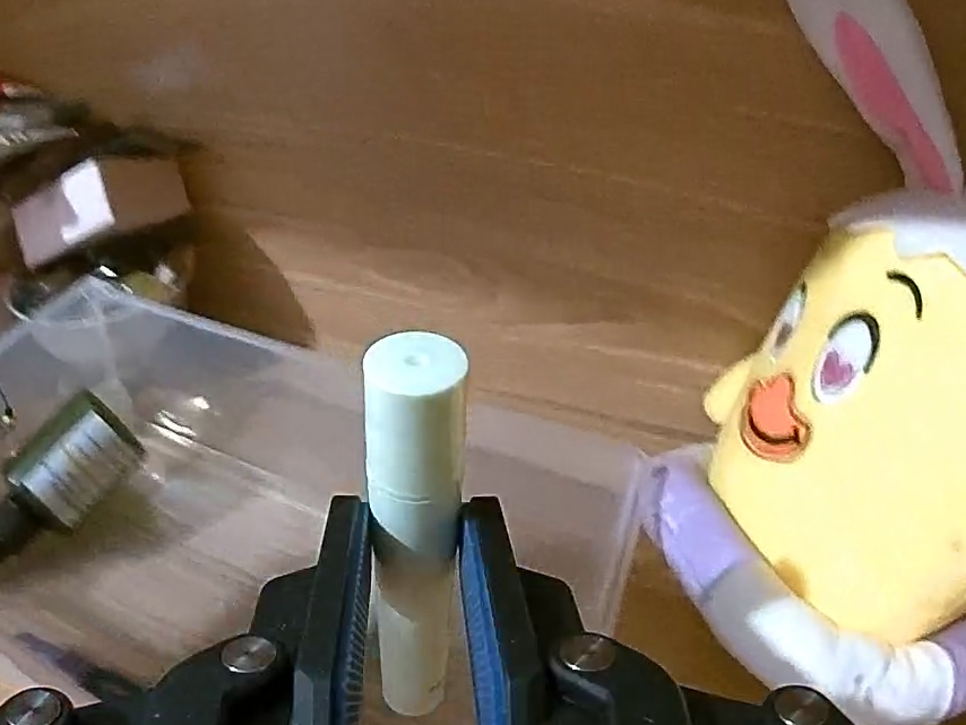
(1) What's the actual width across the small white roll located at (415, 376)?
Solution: 0.013 metres
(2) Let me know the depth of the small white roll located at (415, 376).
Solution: 0.100 metres
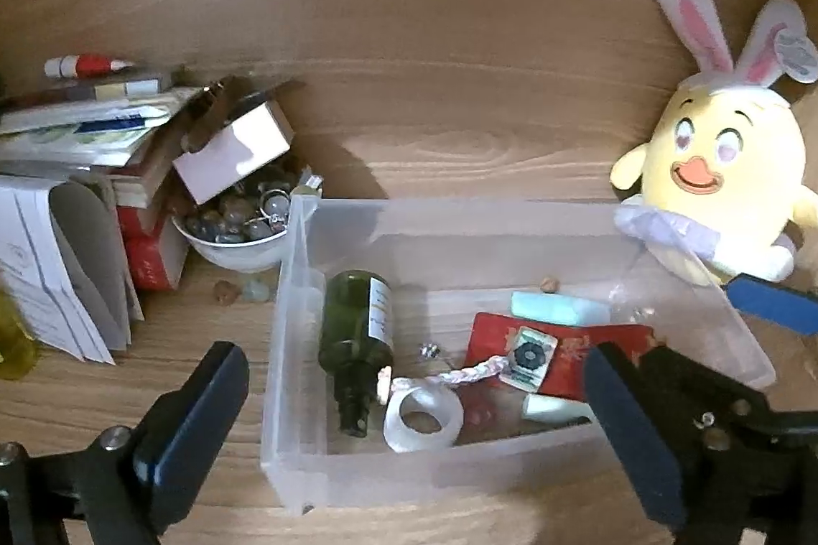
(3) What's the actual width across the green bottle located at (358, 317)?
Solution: 0.038 metres
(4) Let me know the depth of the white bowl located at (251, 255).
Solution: 0.265 metres
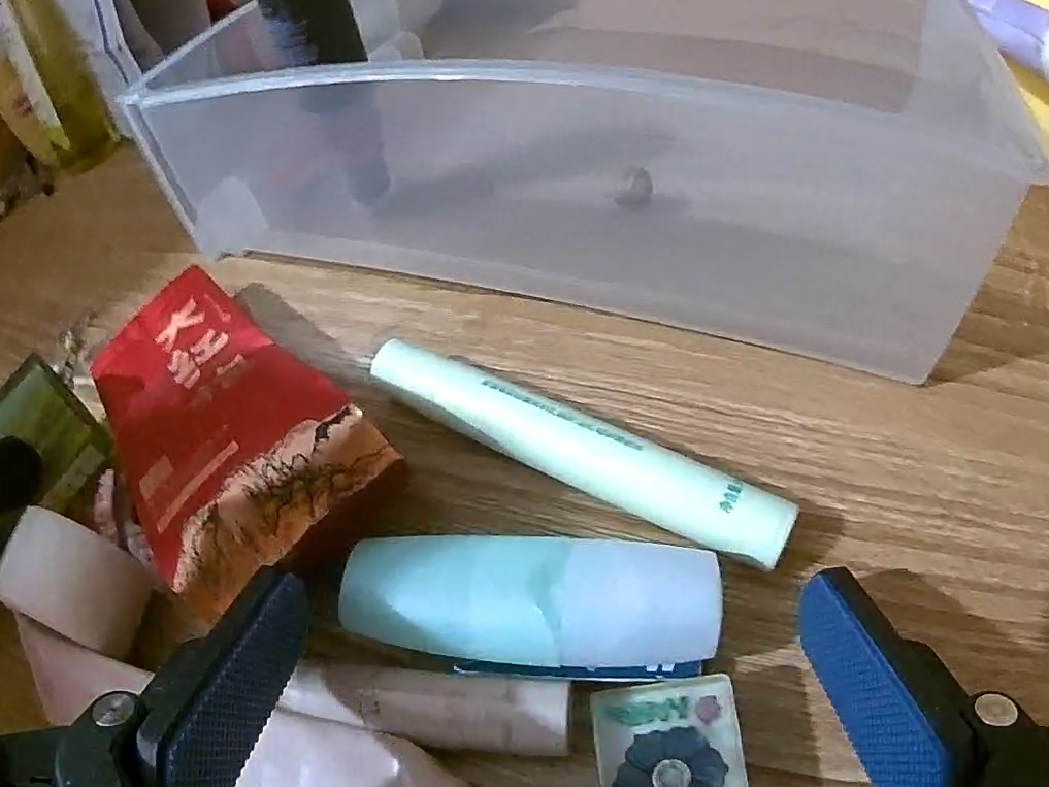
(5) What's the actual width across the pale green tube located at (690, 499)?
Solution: 0.015 metres
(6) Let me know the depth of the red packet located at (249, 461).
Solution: 0.120 metres
